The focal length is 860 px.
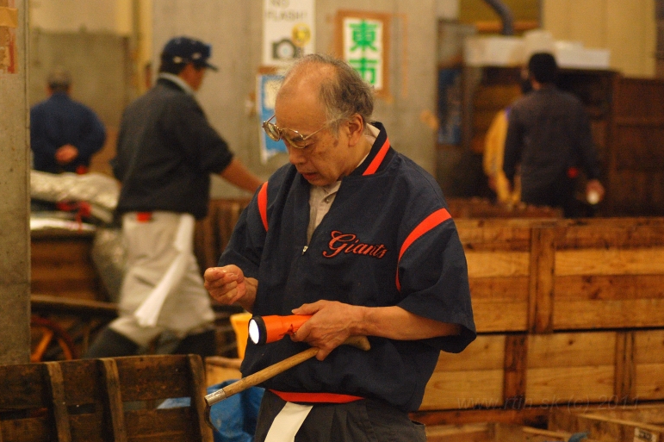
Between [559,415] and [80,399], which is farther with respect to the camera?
[559,415]

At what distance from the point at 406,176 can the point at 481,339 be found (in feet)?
5.80

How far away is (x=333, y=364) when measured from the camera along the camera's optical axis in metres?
2.40

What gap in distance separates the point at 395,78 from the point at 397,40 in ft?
1.37

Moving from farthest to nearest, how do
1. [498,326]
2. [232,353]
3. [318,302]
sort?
[232,353], [498,326], [318,302]

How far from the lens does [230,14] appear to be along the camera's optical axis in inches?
345

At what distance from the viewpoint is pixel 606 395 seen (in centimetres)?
420

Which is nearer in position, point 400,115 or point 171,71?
point 171,71

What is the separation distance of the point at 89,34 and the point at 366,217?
1111 cm

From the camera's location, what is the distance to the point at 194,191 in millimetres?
5421

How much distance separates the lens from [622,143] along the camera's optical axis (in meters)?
11.0

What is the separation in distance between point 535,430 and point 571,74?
823 cm

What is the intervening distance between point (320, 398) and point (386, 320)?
306 millimetres

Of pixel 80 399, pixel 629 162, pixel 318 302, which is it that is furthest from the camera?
pixel 629 162

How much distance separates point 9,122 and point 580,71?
352 inches

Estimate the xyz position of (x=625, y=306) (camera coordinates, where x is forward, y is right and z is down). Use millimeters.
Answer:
(4177, 1423, 413)

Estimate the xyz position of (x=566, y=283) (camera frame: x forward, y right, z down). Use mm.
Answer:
(4106, 1116, 300)

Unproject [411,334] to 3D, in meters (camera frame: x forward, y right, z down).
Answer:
(2.39, 0.22, 0.31)

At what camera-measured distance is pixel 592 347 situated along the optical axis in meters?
4.15

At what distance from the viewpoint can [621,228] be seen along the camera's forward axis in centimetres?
415

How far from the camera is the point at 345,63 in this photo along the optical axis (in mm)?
2484

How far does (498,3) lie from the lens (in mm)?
11804

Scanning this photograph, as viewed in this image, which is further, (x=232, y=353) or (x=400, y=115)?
(x=400, y=115)
